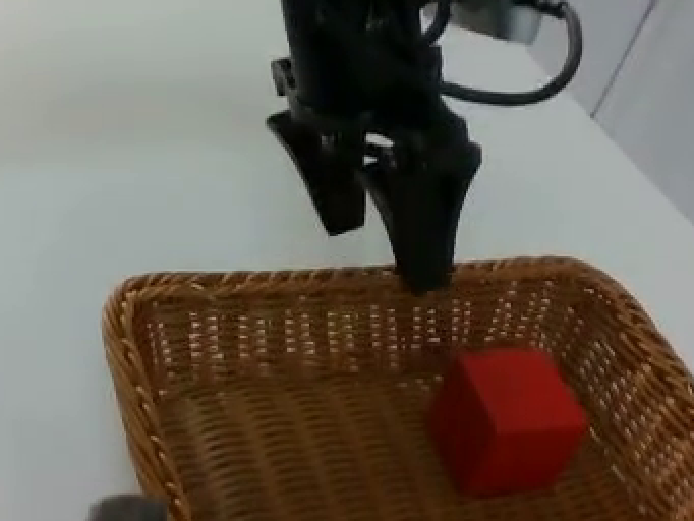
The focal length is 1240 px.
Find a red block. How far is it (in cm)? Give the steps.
Location: (509, 424)
Edge pixels: (430, 430), (582, 411)
Size in the image = √((582 - 430)² + (430 - 411)²) = 153 px
Actual size ≈ 7.4 cm
Depth = focal length · actual size / size in the image = 1240 · 7.4 / 153 = 60.0 cm
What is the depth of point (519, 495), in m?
0.617
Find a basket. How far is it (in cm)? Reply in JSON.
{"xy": [273, 391], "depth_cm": 63.3}
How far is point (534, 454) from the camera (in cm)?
59.1
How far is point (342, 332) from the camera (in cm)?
64.1
